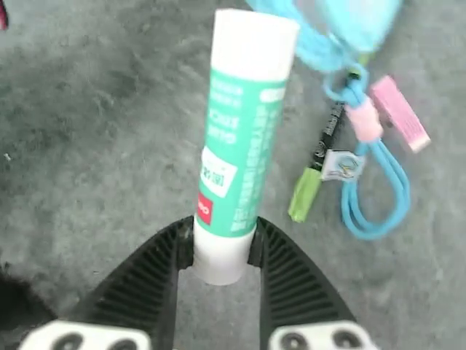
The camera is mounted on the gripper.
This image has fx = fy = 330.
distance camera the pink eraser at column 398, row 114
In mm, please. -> 248
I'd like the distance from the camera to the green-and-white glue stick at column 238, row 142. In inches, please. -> 3.7
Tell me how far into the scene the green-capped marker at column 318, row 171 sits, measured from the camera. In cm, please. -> 24.4
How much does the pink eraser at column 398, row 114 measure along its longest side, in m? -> 0.060
